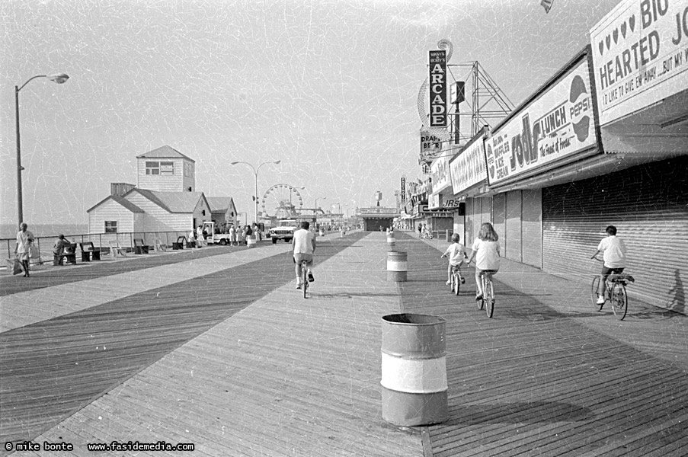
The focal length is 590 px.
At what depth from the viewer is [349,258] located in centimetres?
2614

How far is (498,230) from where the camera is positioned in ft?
84.0

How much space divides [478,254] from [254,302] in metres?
4.47

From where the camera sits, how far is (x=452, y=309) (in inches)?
430

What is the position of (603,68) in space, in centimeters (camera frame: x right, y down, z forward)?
(391, -242, 891)

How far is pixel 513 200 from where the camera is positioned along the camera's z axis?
73.8 ft

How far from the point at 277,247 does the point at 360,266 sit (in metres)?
18.0

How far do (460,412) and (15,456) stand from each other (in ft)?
11.1

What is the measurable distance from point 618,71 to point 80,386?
7.92 metres

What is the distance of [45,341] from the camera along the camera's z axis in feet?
25.8

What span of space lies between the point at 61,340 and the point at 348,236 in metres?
61.9

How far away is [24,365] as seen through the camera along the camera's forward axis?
654cm

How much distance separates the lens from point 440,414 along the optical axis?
4742mm

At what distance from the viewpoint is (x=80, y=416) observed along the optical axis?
4.82 m

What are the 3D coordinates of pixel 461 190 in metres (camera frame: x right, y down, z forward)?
(5.60, -1.84, 28.16)

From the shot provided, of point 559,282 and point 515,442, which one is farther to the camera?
point 559,282

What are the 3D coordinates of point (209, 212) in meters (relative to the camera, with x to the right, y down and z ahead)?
(-14.55, -1.78, 64.06)

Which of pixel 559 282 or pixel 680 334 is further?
pixel 559 282

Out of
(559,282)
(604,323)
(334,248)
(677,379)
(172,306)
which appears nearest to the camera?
(677,379)

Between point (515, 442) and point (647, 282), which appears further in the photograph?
point (647, 282)

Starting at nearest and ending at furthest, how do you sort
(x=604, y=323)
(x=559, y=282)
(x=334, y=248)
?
1. (x=604, y=323)
2. (x=559, y=282)
3. (x=334, y=248)

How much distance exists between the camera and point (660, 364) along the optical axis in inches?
257

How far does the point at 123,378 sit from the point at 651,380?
5.29 metres
